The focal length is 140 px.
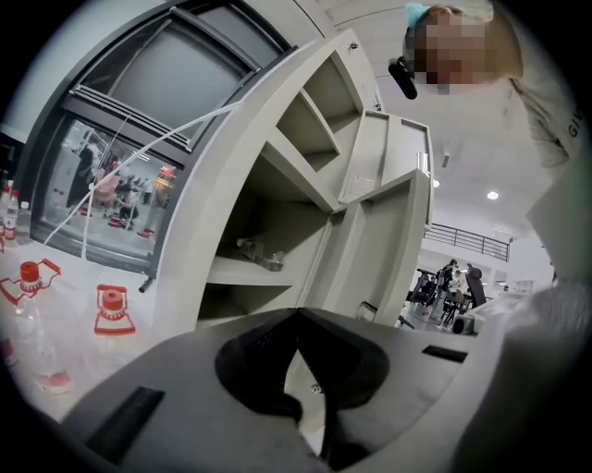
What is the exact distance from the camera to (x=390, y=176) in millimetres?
326

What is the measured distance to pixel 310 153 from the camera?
0.490 m

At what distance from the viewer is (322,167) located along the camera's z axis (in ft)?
1.464

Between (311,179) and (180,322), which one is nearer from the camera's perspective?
(180,322)

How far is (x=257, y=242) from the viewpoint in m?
0.451

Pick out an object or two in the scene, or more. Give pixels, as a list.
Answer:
- clear bottle [259, 254]

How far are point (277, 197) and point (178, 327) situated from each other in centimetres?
44.7

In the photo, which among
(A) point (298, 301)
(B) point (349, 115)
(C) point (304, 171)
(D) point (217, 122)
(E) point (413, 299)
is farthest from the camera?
(E) point (413, 299)

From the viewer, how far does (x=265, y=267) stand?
37.7 centimetres

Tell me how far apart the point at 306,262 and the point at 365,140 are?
0.438 meters

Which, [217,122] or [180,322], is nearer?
[180,322]

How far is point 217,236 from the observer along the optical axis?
150 mm

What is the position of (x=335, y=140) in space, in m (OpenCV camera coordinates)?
(0.125, -0.298, 0.382)

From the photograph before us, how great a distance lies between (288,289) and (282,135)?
0.374 m

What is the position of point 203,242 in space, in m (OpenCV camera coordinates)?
(-0.102, 0.008, 0.140)

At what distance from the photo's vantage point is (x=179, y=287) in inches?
4.94

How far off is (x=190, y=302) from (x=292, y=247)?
0.316 meters

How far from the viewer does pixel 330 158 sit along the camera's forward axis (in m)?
0.437
